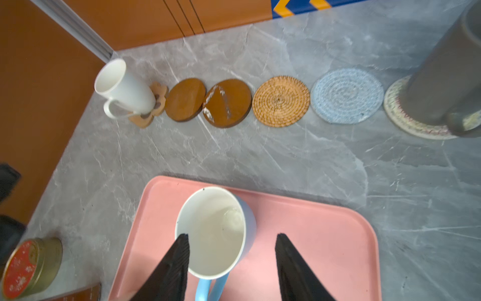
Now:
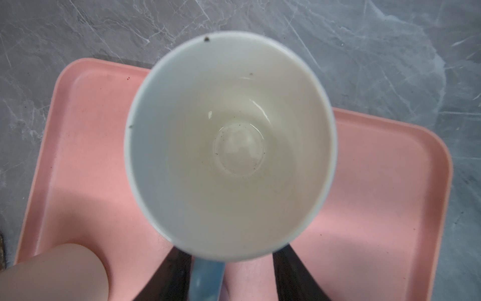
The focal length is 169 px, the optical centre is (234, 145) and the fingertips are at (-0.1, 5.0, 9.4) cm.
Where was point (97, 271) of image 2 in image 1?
out of view
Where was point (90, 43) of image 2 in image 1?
[161, 166]
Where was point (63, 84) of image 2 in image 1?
[146, 190]
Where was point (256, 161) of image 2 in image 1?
[241, 232]
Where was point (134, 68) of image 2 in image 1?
[181, 179]
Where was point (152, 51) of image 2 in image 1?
[191, 167]
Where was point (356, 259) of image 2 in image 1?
out of view
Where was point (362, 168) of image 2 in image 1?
[318, 239]
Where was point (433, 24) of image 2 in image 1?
[349, 140]
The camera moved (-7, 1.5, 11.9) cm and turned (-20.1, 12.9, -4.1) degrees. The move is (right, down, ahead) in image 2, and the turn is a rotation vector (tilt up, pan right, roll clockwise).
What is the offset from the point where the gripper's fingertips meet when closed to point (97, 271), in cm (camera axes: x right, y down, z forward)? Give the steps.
Same point in image 1: out of view, so can't triangulate
Depth by eye: about 16.3 cm
Right of the camera: about -13.2 cm
Down from the camera: about 11.4 cm
From the fingertips = (right, down, depth) - fingertips = (-13.2, 11.4, 16.3) - (-0.1, 5.0, 9.4) = (-13.1, 6.4, 6.9) cm
Between the fingers? no
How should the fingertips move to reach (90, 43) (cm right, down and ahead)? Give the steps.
Same point in image 1: (161, 166)
Lens distortion: small, but non-square pixels can throw off triangulation
Depth by eye: about 19.1 cm
Right of the camera: about -16.4 cm
Down from the camera: about -10.8 cm
From the fingertips = (right, down, depth) - fingertips = (-16.4, -10.8, 19.1) - (-0.1, 5.0, 9.4) = (-16.3, -15.8, 9.7) cm
Between the fingers? no
